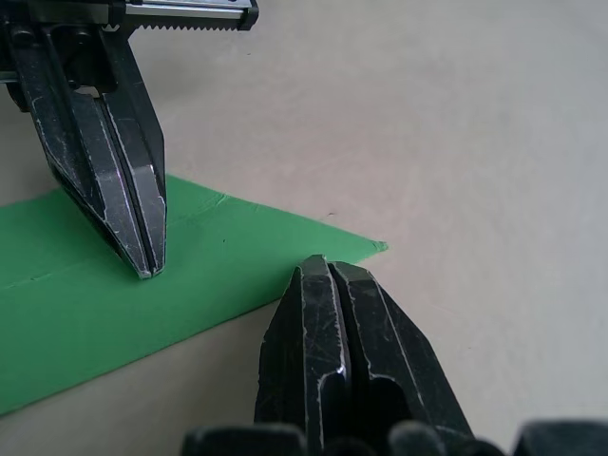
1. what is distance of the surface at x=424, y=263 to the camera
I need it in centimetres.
It's roughly 11.9 cm from the lens.
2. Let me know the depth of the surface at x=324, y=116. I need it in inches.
5.9 in from the camera.
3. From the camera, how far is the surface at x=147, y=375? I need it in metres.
Somewhere near 0.094 m.
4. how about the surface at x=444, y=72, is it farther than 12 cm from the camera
yes
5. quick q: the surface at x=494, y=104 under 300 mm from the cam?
yes
